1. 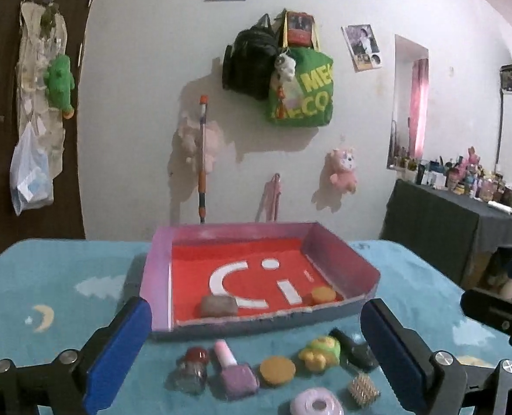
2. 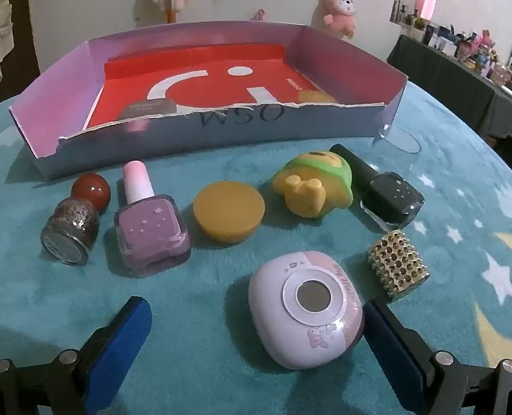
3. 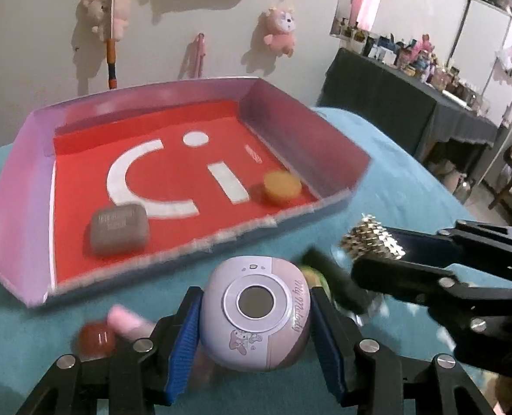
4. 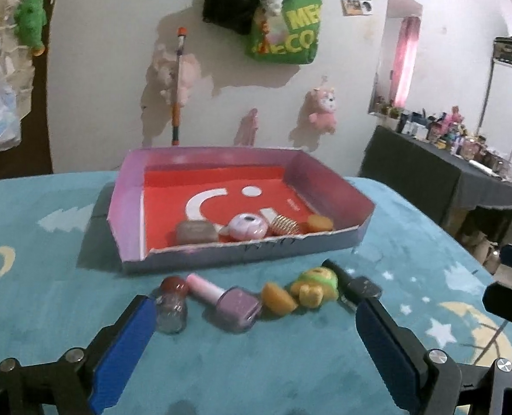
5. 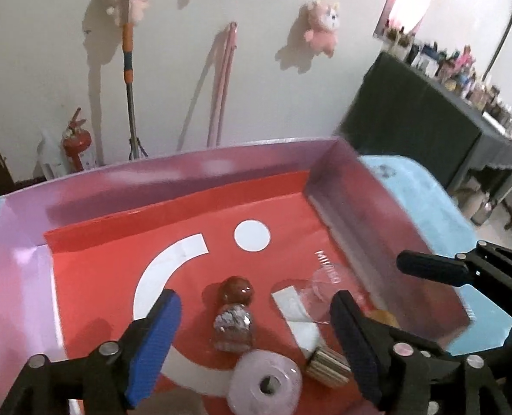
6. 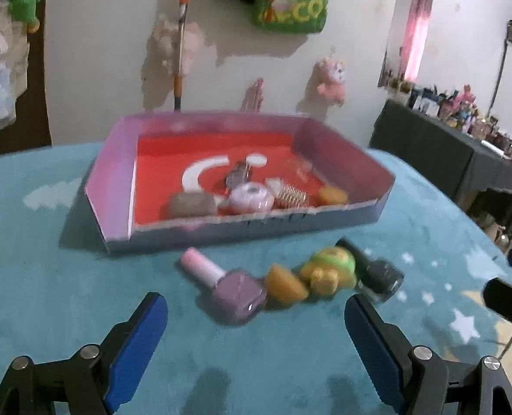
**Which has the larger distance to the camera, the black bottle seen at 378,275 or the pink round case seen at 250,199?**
the pink round case

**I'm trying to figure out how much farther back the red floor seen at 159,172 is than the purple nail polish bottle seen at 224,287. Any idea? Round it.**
Something like 16 cm.

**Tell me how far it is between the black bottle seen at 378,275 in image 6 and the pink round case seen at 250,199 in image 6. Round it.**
15 cm or so.

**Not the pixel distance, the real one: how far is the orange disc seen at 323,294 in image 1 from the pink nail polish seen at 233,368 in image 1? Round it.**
Around 19 cm, point to point.

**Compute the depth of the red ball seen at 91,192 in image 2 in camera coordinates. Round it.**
Around 13 cm.

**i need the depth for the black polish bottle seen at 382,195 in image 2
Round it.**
Close to 15 cm.

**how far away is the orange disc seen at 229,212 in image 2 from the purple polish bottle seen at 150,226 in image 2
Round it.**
approx 4 cm

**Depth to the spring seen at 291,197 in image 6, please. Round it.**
30 cm or so.

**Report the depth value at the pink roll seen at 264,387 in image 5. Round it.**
The pink roll seen at 264,387 in image 5 sits about 14 cm away.

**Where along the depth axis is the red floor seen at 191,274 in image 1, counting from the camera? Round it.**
The camera is 44 cm from the red floor seen at 191,274 in image 1.

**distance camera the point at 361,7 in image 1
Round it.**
117 cm.

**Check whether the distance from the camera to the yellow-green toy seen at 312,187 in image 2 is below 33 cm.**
yes

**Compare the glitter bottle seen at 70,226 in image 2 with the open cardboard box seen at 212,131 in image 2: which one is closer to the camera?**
The nearer one is the glitter bottle.

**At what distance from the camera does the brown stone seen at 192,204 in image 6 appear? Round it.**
It's roughly 26 cm from the lens.

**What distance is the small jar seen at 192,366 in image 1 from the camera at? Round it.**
Looks like 23 cm.

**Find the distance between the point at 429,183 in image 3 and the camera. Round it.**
The depth is 37 cm.

